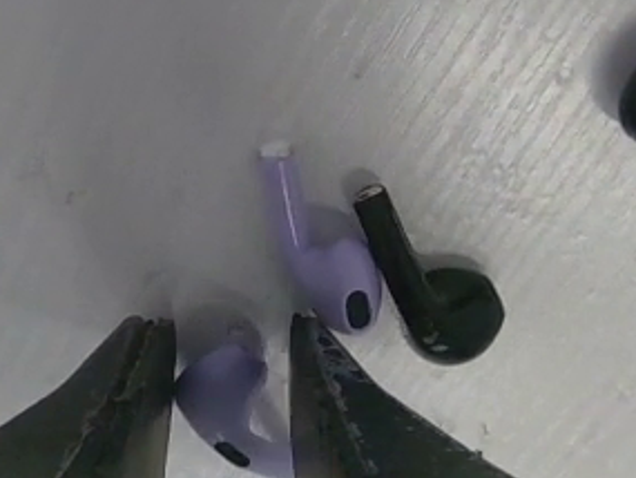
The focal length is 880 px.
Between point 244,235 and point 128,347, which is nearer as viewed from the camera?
point 128,347

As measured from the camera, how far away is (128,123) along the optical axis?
13.3cm

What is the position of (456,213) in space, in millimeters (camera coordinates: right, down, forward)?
(22, -4, 142)

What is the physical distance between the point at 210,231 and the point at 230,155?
0.014 metres

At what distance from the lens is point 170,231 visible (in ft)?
0.463

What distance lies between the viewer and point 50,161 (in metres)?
0.135

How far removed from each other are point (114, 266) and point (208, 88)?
1.37 inches

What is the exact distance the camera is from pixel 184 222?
140mm

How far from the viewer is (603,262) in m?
0.148

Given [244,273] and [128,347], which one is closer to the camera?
[128,347]

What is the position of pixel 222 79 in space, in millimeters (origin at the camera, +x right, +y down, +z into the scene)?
(-15, -24, 130)

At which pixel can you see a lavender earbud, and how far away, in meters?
[228, 400], 0.148 meters

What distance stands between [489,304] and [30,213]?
2.98 inches

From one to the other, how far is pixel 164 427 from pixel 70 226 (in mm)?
46

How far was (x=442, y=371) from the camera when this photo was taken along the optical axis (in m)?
0.156

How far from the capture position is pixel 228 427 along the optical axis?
0.149 meters

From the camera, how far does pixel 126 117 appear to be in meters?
0.132
